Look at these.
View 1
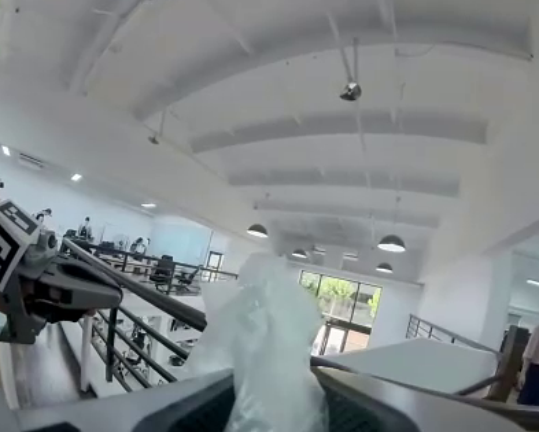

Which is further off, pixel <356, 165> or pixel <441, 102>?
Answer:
Pixel <356, 165>.
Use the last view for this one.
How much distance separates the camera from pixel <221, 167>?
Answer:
It's roughly 5.27 m from the lens.
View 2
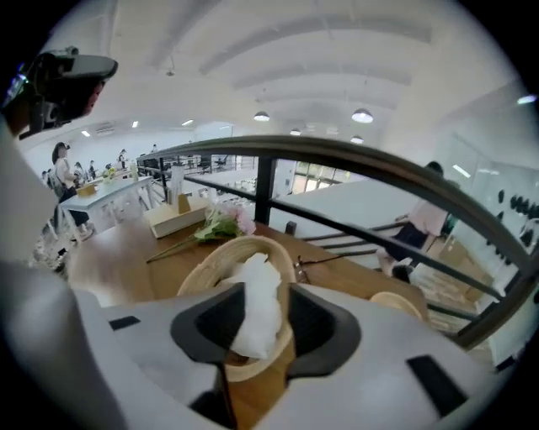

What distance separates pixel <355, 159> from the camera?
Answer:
The camera is 0.27 m from pixel <355, 159>.
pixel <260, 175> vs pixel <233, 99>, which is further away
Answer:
Looks like pixel <233, 99>.
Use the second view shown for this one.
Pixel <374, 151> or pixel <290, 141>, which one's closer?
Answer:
I'd say pixel <374, 151>.
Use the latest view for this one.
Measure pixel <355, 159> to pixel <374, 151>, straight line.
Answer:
Just about 0.06 m.
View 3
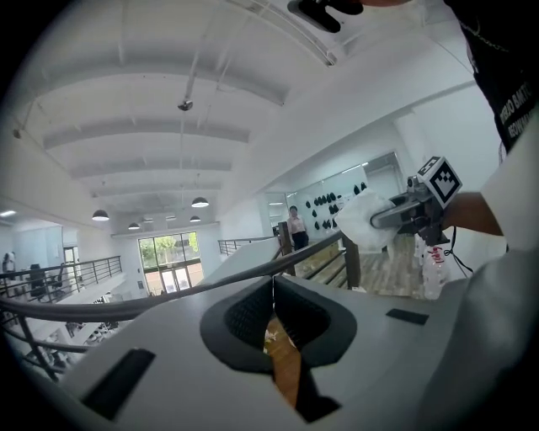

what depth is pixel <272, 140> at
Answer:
I'd say 2.44 m.
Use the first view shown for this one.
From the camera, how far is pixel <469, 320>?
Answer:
Roughly 1.96 m from the viewpoint.
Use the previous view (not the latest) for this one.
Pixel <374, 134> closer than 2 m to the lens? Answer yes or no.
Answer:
No.
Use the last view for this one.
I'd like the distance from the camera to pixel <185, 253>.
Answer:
5.64 m.
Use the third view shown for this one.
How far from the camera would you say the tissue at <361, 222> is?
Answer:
That's 0.22 m.
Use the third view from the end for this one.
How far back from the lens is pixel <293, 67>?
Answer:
About 2.32 m from the camera.
